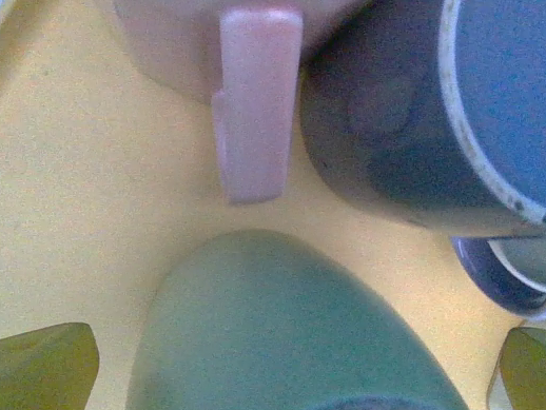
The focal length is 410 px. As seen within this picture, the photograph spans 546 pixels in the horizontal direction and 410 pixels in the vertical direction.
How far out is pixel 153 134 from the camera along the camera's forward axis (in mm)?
149

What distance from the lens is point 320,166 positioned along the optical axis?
15.4cm

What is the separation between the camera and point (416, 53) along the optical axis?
0.262 feet

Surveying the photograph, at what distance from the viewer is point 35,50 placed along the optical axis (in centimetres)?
14.1

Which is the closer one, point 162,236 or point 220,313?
point 220,313

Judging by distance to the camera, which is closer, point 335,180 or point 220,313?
point 220,313

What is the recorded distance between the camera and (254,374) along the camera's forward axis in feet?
0.234

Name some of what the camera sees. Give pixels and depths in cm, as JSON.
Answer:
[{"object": "pale green mug", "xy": [272, 326], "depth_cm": 8.3}, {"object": "yellow tray", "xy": [72, 251], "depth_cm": 14.8}, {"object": "pink mug", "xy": [181, 8], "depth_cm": 7.3}]

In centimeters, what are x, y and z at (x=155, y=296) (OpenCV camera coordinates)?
(-4.2, 3.3, 14.9)

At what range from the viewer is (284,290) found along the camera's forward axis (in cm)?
9.5

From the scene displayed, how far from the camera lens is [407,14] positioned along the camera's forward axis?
0.274 feet

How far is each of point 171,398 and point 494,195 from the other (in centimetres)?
7.4

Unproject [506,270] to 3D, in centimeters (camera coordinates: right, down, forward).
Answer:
(8.5, 2.4, 14.5)

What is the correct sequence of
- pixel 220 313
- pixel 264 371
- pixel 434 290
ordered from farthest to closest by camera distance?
pixel 434 290 → pixel 220 313 → pixel 264 371

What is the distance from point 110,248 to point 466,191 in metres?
0.120

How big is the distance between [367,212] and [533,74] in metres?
0.086

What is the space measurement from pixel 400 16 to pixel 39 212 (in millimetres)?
130

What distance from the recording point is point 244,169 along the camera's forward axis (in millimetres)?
97
